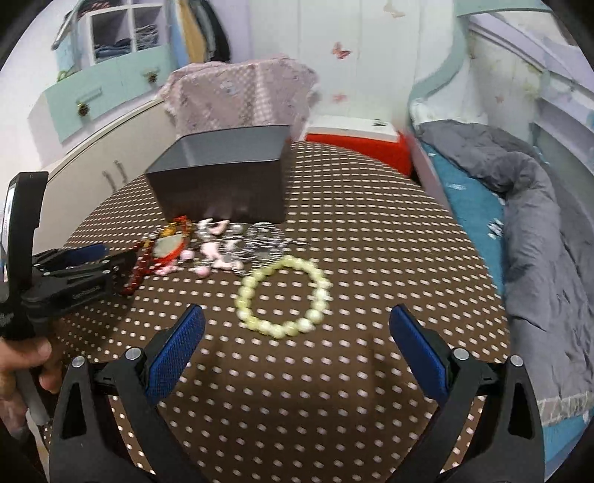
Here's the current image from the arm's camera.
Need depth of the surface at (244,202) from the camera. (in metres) I'd estimate 0.204 metres.
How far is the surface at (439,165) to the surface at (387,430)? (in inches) Looks like 43.2 inches.
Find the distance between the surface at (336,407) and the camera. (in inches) Looks like 4.3 inches.
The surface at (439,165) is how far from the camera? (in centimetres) That's 87.2 centimetres.
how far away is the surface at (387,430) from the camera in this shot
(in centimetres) 9.3 centimetres from the camera.
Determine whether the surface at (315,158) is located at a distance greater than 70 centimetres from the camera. no
